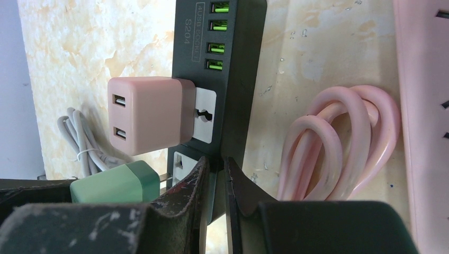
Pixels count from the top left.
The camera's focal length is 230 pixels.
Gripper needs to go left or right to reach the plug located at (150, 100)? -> left
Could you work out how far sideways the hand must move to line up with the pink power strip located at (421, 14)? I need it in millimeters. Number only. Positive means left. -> -73
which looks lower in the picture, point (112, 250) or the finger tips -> point (112, 250)
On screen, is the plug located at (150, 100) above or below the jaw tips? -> above
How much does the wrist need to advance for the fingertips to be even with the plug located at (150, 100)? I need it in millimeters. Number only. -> 8
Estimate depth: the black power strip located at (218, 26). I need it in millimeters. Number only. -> 131
